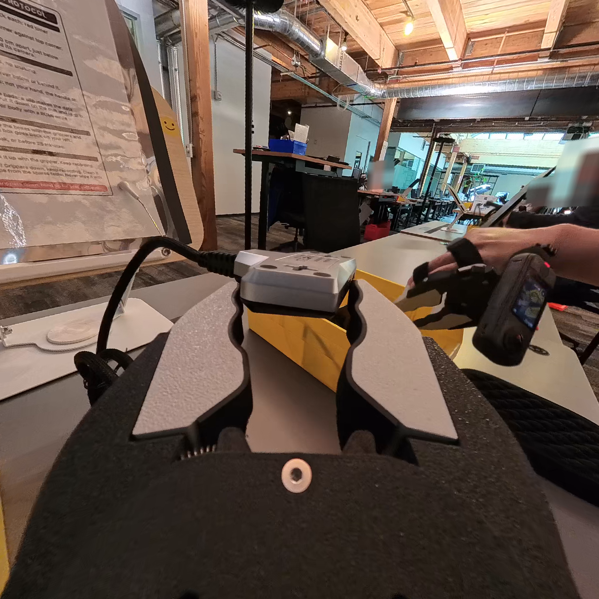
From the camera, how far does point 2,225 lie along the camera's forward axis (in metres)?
0.235

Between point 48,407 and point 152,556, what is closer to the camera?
point 152,556

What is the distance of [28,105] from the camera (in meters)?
0.247

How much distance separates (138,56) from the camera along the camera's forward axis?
31.8 cm

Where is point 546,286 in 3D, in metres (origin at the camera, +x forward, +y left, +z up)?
(0.245, -0.241, 0.012)

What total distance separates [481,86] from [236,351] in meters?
6.409

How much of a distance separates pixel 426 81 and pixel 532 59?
1.530m

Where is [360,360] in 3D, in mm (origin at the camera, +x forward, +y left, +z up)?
(80, -20, -19)

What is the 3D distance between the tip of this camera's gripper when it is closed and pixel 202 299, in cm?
42.9

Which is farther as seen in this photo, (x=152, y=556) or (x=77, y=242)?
(x=77, y=242)

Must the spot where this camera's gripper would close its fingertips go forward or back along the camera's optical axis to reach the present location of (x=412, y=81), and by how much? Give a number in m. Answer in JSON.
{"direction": "forward", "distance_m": 4.844}

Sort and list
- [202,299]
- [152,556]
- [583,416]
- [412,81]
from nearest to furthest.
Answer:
[152,556] → [583,416] → [202,299] → [412,81]

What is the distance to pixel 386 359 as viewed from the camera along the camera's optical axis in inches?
3.19

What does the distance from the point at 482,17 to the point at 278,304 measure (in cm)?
639.0

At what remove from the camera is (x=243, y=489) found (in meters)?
0.047

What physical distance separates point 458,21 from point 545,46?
1295 millimetres

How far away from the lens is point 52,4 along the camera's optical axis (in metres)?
0.254

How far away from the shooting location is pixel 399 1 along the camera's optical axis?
376.1 cm

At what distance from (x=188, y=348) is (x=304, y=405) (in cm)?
25.4

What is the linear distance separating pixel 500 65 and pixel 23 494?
648.3cm

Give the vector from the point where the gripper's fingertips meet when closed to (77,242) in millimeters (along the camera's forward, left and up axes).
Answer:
(131, 242, 54)

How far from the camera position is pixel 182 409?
6.5 cm

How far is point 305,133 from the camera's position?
2.222m

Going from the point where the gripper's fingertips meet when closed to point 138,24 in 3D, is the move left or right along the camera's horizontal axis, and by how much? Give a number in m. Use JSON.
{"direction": "left", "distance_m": 1.855}

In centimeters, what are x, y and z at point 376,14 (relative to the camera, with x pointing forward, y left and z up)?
(409.9, -124.9, 464.9)

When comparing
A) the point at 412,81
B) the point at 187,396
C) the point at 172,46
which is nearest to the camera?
the point at 187,396
